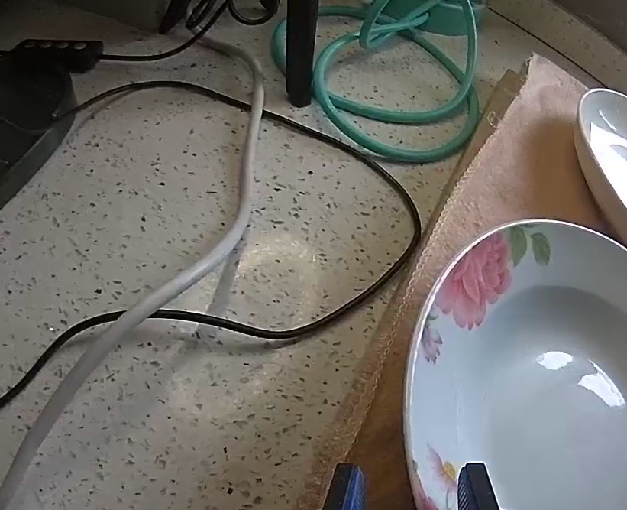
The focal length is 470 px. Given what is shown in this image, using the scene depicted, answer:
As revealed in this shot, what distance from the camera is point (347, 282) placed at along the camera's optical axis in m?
0.216

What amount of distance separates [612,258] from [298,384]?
0.149m

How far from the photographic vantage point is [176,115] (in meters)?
0.252

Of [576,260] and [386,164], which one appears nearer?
[576,260]

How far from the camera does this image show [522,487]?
0.467ft

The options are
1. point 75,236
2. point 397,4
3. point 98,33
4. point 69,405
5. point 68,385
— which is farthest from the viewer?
point 397,4

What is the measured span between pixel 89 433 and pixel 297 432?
84 mm

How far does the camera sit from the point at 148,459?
0.520 feet

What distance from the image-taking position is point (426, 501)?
11.0cm

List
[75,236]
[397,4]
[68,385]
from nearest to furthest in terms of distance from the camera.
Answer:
[68,385], [75,236], [397,4]

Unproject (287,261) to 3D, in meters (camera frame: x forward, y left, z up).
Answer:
(0.216, 0.012, -0.003)

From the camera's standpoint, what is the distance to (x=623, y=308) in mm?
180

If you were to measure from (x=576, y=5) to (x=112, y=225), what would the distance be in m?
0.477

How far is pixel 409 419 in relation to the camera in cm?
12.1

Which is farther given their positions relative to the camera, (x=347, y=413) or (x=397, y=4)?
(x=397, y=4)

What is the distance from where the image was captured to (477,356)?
157mm

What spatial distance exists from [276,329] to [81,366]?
0.277ft

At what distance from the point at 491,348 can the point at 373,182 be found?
0.122m

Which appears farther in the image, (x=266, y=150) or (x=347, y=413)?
(x=266, y=150)

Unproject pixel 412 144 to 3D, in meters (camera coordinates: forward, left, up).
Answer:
(0.279, -0.058, 0.069)

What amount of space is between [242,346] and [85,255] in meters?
0.086

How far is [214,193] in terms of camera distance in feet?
0.752

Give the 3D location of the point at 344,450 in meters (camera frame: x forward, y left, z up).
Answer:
(0.139, -0.009, -0.061)
